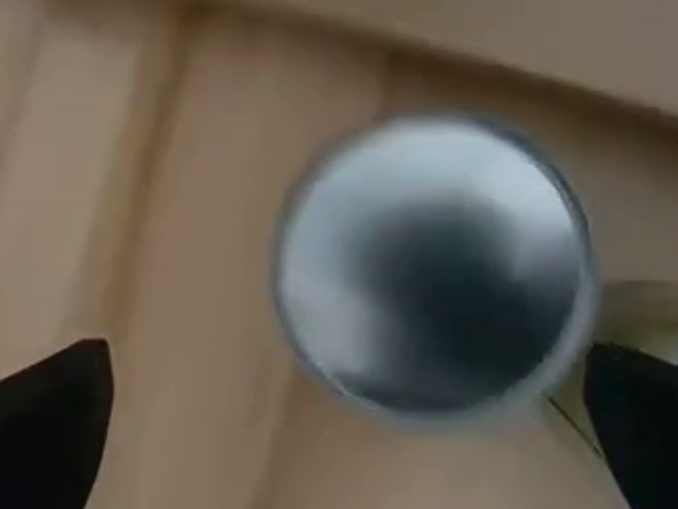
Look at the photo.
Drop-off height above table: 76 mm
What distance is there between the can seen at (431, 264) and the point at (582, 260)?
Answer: 1.2 inches
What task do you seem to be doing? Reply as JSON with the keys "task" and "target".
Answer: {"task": "possibly reaching for or grasping an object", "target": "round metallic object"}
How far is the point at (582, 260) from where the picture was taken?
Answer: 5.4 inches
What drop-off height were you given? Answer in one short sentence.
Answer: The drop-off height is 76 mm above the table.
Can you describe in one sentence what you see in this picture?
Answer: A blurry, round, shiny metallic object sits over a light wood-toned surface between two black gripper fingers, with part of a yellowish-green item at the right.
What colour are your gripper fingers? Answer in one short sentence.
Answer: My gripper fingers are black.
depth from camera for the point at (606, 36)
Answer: 7.5 inches
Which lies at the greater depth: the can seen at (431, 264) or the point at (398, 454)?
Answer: the point at (398, 454)
